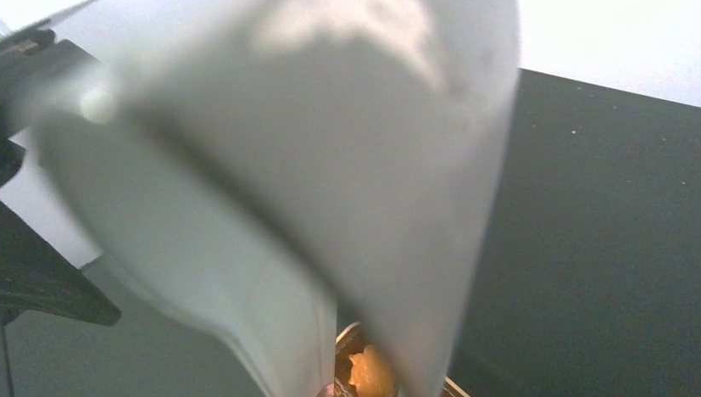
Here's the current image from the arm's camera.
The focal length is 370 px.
- What distance is the spot at pixel (522,323) from the camera at (millimeters)? Digits only.
= 292
- What distance is the spot at pixel (634,86) from the camera at (millimeters)? Digits only.
= 475
- What distance is the spot at pixel (648,35) from the camera at (millimeters)? Digits only.
= 434
- What distance is the spot at pixel (122,354) from the camera at (millimeters)? Digits only.
= 343
- What distance is the spot at pixel (12,233) from the camera at (millimeters)? Digits only.
= 127
- What distance is the spot at pixel (681,167) from the camera at (millimeters)? Digits only.
= 368
